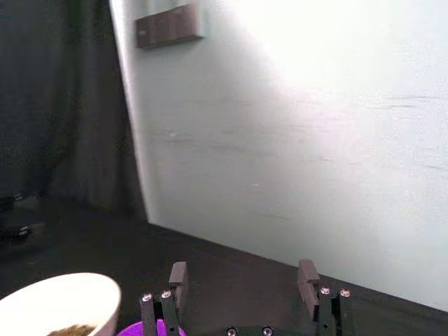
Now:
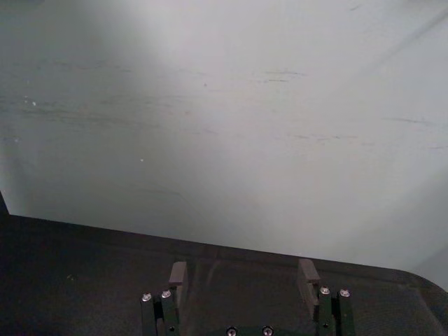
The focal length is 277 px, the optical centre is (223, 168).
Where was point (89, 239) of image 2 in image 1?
[211, 251]
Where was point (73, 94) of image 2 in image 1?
[202, 126]
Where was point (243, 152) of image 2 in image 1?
[360, 181]
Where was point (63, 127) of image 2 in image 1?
[192, 153]
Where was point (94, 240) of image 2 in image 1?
[214, 253]
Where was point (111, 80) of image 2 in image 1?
[233, 113]
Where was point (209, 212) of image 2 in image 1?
[320, 240]
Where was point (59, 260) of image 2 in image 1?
[187, 265]
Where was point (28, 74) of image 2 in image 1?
[170, 111]
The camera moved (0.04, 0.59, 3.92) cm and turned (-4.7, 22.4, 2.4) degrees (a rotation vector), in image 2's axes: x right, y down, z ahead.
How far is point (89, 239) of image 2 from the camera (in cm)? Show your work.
Match in image 1: (211, 251)
Lens distortion: small
Without the rotation = (211, 251) rotated by (4.7, -22.4, -2.4) degrees = (100, 236)
Parallax in x = 100 − 89 = 11 px
Pixels from centre = 100 − 223 = -123 px
Depth = (focal length × move right − pixels from centre × move ahead) / parallax = (277 × 0.04 − (-123) × 3.92) / 11 = (11.08 − (-482.16)) / 11 = 493.24 / 11 = 44.8 cm
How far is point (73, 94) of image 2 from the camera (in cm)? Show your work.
Match in image 1: (202, 126)
Lens distortion: small
Without the rotation = (202, 126) rotated by (4.7, -22.4, -2.4) degrees = (79, 99)
Parallax in x = 79 − 73 = 6 px, too small to triangulate
Estimated depth ≈ 73.6 cm
